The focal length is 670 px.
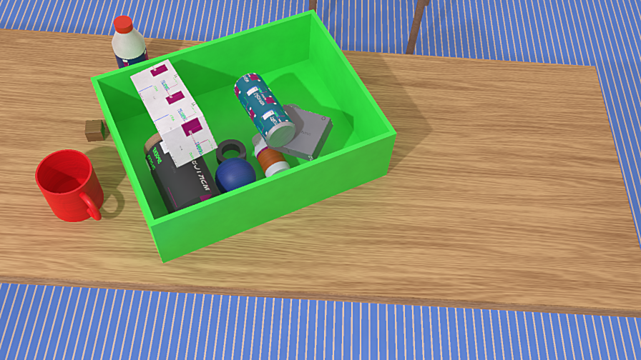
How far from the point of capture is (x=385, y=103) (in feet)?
4.058

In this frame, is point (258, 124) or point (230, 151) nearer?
point (258, 124)

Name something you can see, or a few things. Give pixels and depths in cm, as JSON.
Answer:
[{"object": "block", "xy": [94, 130], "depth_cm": 113.6}, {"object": "bottle", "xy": [269, 157], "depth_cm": 110.4}, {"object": "can", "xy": [265, 110], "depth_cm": 105.4}, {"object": "box", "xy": [174, 113], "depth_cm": 96.9}]

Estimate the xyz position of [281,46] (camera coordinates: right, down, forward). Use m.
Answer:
(-0.071, -0.243, 1.218)

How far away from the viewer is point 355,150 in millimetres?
1034

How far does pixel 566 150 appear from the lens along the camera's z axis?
120.0 centimetres

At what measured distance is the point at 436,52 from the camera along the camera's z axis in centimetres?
261.3

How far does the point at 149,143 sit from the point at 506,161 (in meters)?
0.613

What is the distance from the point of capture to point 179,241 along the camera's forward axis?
1010 millimetres

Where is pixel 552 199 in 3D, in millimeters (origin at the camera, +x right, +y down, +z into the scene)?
(396, 34, 1142)

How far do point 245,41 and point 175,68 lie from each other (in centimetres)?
12.9

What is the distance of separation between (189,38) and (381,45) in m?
0.745

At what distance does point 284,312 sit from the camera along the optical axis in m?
2.006

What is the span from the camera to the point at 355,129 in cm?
118.9

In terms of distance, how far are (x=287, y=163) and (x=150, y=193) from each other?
232 millimetres

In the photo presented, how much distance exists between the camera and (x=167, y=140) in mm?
947

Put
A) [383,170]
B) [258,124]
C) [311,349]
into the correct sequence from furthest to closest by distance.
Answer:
1. [311,349]
2. [383,170]
3. [258,124]

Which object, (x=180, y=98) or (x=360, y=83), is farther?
(x=360, y=83)
